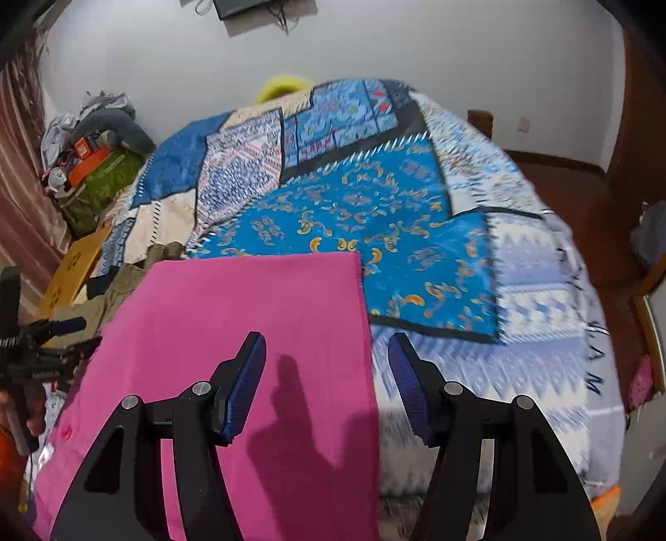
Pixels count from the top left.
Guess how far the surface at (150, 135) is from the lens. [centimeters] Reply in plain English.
The estimated depth of the surface at (150, 135) from the camera is 113.3cm.

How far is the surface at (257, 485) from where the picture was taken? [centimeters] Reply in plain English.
The range from the camera to the surface at (257, 485) is 11.5cm.

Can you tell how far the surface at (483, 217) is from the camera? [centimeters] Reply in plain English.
The camera sees the surface at (483, 217) at a depth of 20.2cm.

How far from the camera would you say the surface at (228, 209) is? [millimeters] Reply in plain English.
The camera is separated from the surface at (228, 209) by 409mm.

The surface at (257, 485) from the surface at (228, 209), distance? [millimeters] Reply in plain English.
The segment joining the surface at (257, 485) and the surface at (228, 209) has a length of 401mm.

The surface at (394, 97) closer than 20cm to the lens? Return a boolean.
false

